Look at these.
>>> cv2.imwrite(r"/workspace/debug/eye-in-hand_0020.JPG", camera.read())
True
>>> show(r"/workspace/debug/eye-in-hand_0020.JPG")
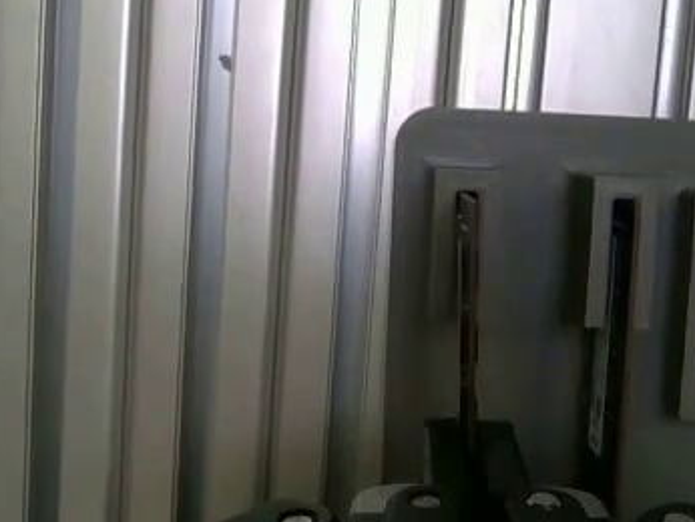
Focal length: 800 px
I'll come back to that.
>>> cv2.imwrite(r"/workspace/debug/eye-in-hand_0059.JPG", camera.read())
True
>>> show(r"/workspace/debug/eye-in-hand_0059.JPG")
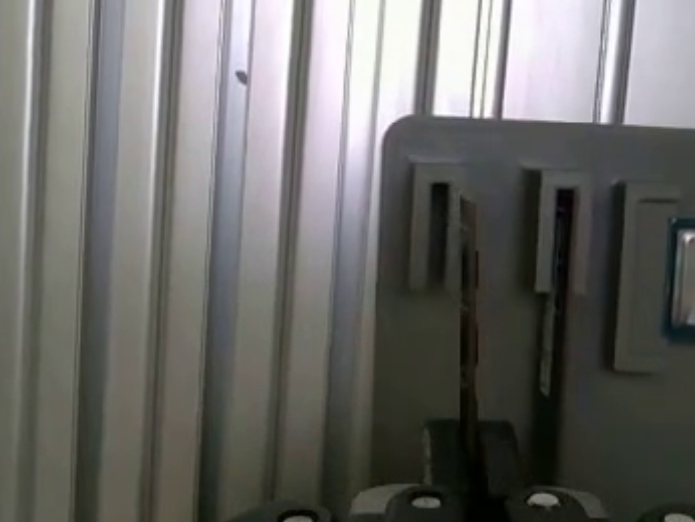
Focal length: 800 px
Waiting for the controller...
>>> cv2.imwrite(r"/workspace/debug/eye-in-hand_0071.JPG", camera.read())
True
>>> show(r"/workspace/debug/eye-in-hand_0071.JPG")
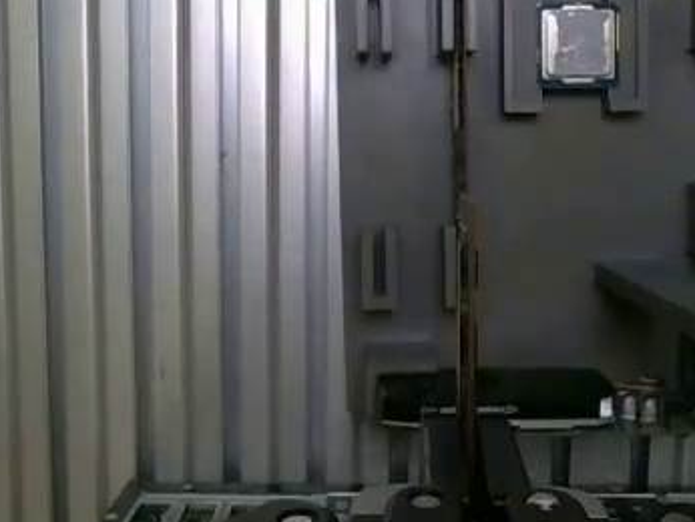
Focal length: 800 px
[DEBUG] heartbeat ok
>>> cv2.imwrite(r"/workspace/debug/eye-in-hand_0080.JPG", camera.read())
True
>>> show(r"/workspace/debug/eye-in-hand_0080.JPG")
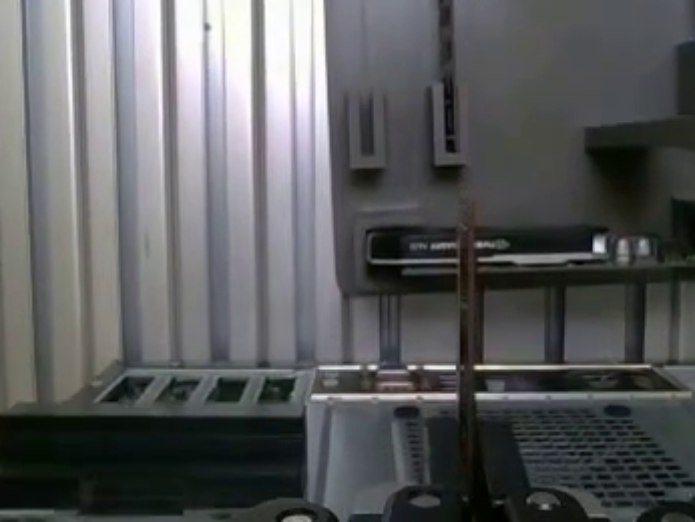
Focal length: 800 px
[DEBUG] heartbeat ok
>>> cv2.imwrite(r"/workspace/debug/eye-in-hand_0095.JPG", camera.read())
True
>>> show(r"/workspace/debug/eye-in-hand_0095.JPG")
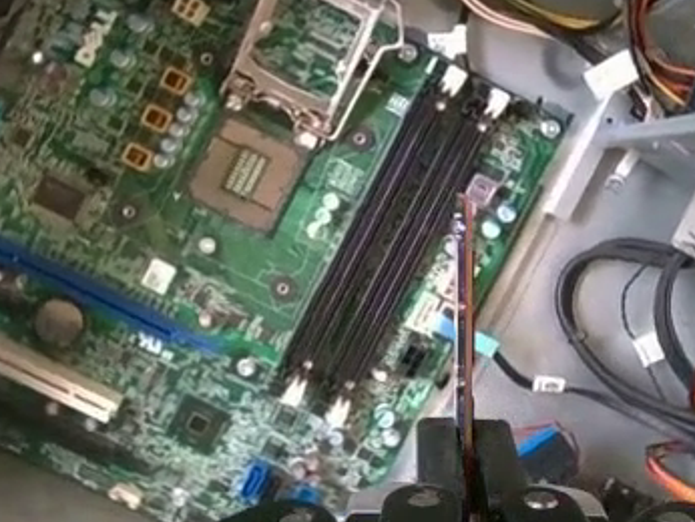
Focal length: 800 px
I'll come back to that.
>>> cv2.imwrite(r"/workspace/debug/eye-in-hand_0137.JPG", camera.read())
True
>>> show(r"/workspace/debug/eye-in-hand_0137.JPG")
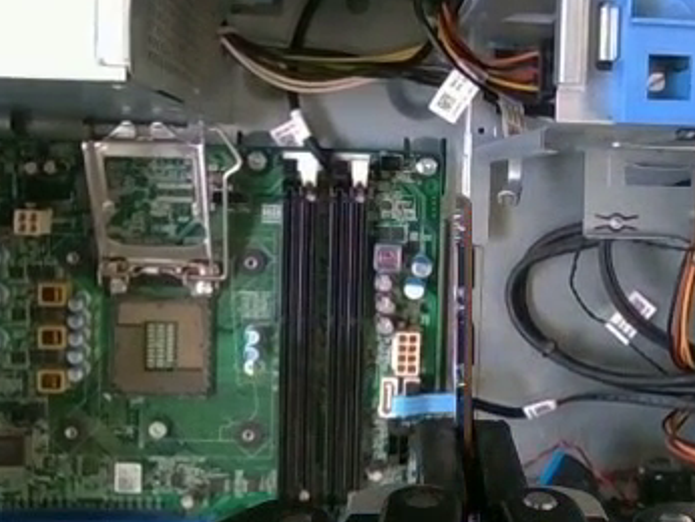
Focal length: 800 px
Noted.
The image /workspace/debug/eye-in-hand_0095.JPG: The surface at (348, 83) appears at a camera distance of 34.5 cm.
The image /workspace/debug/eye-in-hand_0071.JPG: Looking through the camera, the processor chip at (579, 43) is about 33.4 cm away.
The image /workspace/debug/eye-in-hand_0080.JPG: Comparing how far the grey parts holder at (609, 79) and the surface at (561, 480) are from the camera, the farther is the grey parts holder at (609, 79).
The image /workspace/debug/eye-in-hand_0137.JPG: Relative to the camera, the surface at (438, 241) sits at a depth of 34.2 cm.
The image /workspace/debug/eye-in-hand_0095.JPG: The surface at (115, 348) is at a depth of 36.2 cm.
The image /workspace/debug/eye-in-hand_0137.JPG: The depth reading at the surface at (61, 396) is 35.1 cm.
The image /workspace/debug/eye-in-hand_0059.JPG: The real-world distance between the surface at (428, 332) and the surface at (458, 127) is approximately 6.4 cm.
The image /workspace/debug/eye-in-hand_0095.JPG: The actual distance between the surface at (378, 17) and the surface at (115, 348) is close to 18.5 cm.
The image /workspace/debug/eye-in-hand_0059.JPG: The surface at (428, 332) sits 24.7 cm from the camera.
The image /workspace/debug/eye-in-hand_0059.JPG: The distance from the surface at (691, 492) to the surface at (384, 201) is 13.7 cm.
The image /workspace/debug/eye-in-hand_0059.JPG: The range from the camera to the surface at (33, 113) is 25.0 cm.
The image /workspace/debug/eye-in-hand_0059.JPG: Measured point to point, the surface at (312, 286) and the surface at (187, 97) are 7.0 cm apart.
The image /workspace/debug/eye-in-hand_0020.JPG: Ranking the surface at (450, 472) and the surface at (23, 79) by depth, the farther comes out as the surface at (23, 79).
